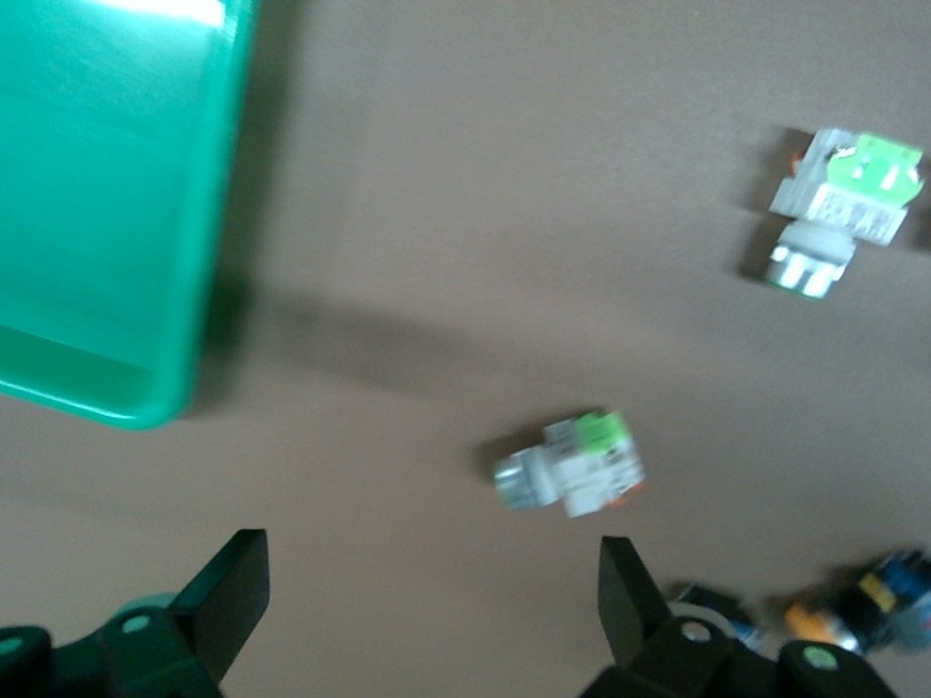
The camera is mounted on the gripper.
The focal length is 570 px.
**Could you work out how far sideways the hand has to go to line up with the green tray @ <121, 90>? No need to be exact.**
left by 13cm

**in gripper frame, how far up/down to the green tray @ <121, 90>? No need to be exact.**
up by 16cm

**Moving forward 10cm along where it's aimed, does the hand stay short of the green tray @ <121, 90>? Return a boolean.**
false

